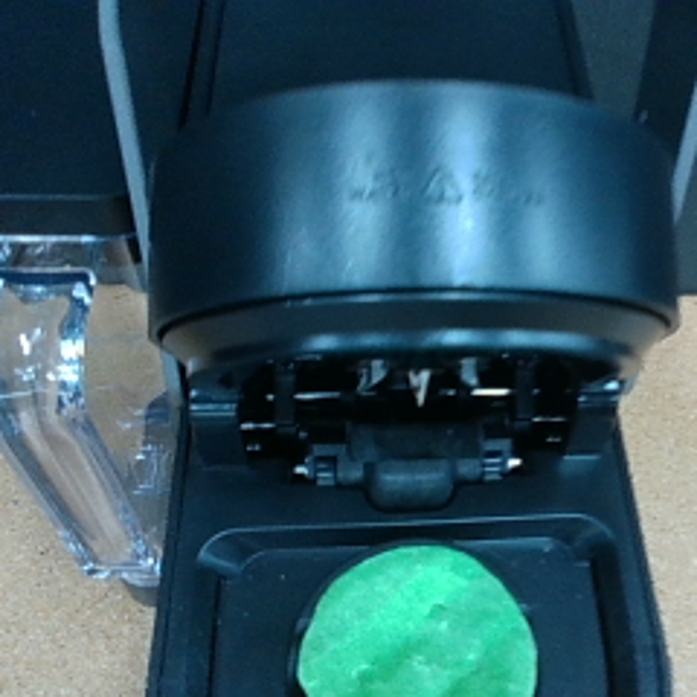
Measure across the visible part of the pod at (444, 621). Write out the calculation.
Physical span ≈ 5.1 cm
Edge pixels: (309, 621), (527, 621)
Span in the image = 527 − 309 = 218 px
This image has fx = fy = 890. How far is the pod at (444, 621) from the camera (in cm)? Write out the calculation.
Distance from the camera = focal length × physical span / span in the image = 890 × 5.1 / 218 = 20.8 cm
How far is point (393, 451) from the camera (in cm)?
20.6
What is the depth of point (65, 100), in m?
0.250
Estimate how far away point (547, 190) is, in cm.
14.1
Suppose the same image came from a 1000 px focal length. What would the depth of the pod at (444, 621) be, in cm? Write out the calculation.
Distance from the camera = focal length × physical span / span in the image = 1000 × 5.1 / 218 = 23.4 cm
